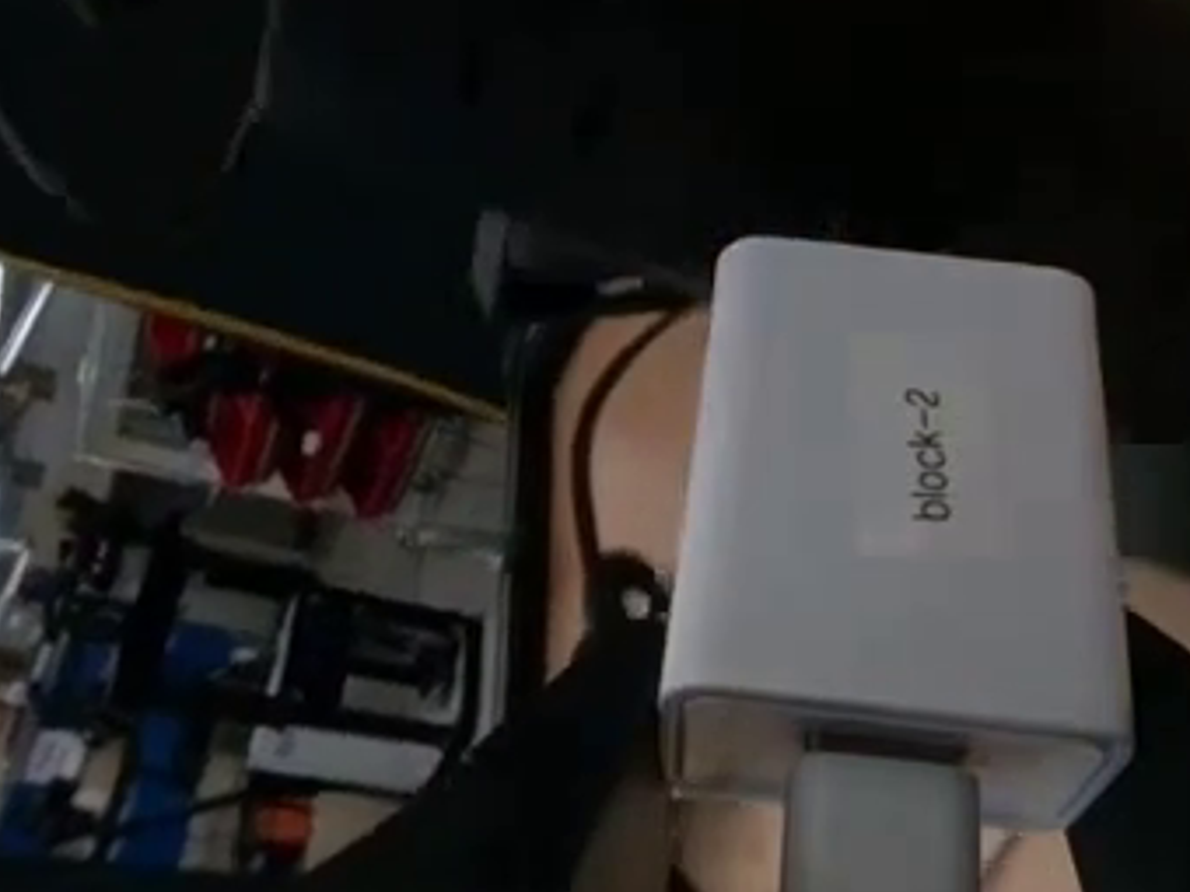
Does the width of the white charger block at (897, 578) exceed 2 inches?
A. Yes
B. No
B
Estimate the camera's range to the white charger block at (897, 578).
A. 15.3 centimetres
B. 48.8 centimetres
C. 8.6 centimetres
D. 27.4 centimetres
C
